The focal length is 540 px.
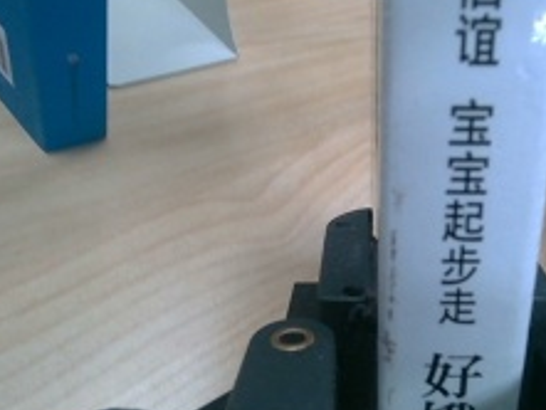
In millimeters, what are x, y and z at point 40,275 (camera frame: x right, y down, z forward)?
(-85, 27, 213)

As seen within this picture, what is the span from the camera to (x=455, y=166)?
0.058 meters

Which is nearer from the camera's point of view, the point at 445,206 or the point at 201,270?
the point at 445,206

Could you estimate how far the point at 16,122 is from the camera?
261 mm

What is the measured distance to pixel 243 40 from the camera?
357 mm

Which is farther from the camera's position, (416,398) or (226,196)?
(226,196)

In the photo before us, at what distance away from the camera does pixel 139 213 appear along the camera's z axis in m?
0.243

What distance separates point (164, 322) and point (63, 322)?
0.034m

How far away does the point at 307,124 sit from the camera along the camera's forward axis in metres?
0.316

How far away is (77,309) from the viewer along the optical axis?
8.17 inches

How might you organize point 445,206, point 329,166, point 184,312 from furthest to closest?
point 329,166 → point 184,312 → point 445,206

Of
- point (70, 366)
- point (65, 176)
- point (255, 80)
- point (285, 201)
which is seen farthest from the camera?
point (255, 80)

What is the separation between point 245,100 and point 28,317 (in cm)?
16.7

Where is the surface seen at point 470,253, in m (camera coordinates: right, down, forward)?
(0.023, 0.006, 0.060)

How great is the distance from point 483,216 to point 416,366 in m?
0.022

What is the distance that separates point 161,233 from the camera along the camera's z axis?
0.238 meters

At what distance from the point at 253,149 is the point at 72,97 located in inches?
3.55

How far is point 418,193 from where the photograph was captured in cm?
6.0

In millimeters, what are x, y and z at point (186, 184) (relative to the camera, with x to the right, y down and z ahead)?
(-39, -10, 262)

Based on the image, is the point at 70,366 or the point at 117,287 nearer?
the point at 70,366

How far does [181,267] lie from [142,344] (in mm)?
37

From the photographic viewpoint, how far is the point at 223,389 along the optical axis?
0.652ft

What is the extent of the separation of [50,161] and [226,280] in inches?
3.69
